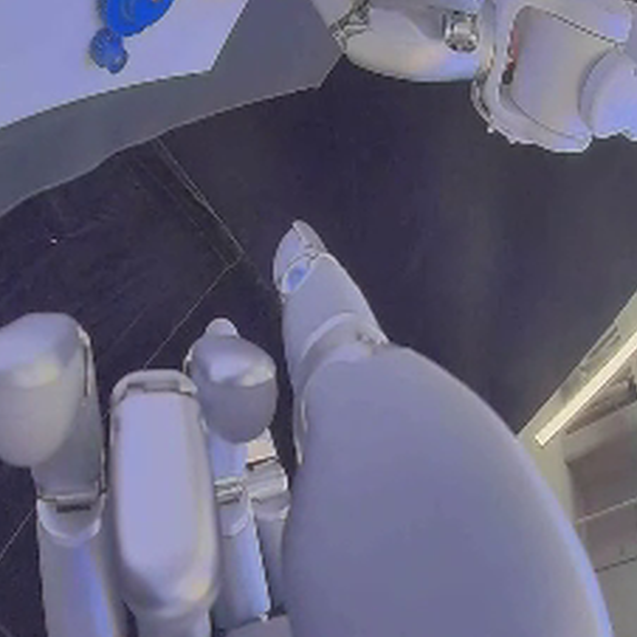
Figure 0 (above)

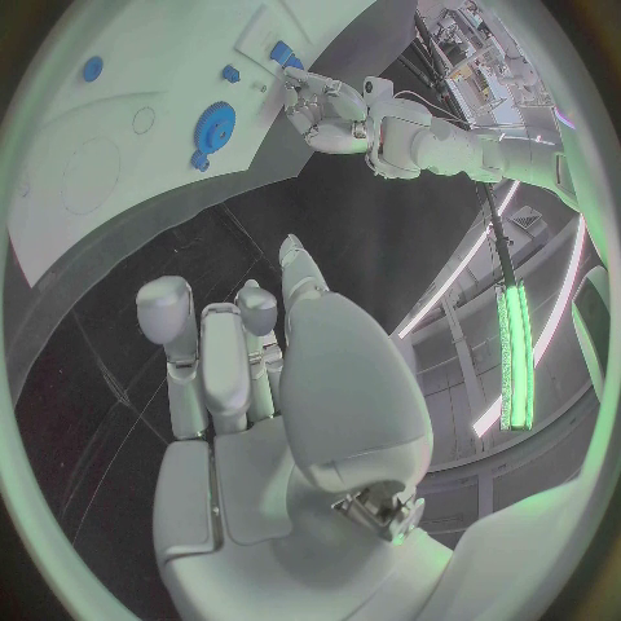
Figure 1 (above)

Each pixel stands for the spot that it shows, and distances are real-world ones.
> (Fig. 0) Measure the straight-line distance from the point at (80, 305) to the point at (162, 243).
23.9 centimeters
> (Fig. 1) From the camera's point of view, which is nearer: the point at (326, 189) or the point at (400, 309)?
the point at (326, 189)
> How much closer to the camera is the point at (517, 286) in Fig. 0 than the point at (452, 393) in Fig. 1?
89.3 centimeters
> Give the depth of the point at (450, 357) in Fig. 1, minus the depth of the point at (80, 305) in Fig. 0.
142.7 centimeters
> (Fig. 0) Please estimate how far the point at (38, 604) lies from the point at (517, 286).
137.3 centimeters
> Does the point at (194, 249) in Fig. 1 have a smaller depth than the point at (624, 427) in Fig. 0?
yes
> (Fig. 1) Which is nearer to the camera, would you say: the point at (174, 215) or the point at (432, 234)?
the point at (174, 215)
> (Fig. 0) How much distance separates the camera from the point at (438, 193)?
104.3 centimeters
